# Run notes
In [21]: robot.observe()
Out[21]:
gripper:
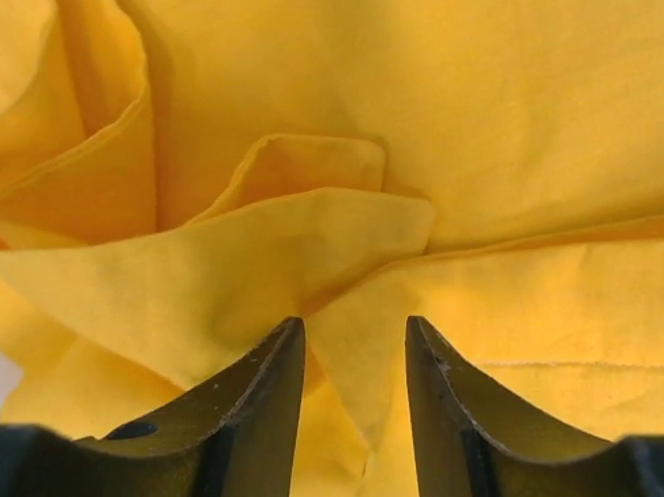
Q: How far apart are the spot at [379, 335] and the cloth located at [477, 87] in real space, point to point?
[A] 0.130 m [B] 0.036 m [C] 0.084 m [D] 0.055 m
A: C
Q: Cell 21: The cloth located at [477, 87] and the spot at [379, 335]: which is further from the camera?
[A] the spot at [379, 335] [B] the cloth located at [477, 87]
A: A
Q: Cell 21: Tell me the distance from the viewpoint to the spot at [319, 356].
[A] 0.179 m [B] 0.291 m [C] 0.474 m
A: A
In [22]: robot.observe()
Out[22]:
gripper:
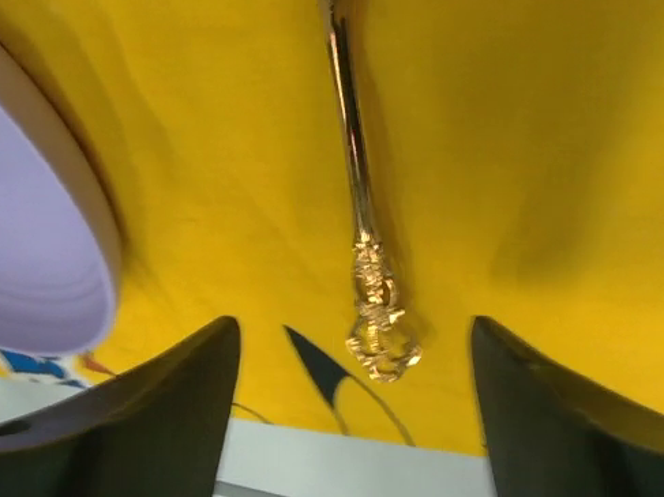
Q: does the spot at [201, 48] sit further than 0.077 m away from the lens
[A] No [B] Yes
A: B
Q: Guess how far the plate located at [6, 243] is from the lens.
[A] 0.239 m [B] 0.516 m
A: A
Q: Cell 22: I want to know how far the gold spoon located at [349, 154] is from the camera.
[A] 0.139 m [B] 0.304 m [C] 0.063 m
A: A
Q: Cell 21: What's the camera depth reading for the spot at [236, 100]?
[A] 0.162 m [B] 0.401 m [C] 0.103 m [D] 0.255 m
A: A
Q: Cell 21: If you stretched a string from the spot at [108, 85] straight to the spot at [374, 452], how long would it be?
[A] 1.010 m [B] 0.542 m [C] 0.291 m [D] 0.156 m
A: D
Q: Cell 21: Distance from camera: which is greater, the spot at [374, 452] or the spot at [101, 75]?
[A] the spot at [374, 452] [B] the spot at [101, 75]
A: A
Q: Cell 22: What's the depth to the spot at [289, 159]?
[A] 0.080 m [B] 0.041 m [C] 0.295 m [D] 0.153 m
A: D
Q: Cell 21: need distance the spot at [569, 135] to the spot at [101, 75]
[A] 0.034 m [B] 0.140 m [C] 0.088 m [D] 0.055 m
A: B
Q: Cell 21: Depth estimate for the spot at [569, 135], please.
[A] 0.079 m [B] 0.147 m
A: B
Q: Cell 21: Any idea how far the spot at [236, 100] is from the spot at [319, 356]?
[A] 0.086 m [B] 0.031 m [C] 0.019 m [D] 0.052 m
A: A
